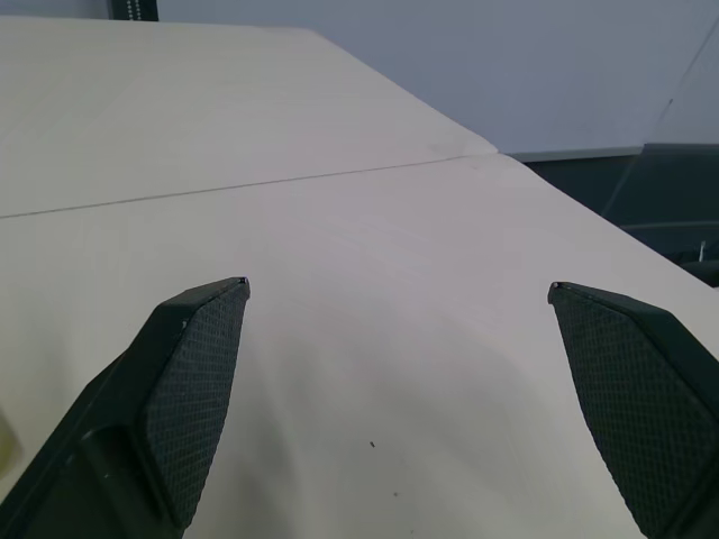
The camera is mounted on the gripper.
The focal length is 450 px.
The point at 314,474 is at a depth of 139 mm.
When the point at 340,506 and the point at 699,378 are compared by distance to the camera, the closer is the point at 699,378.
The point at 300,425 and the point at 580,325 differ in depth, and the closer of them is the point at 580,325.
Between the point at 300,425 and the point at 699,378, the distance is 119 mm.
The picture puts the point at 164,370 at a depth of 62 mm.
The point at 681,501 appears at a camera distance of 61 mm.
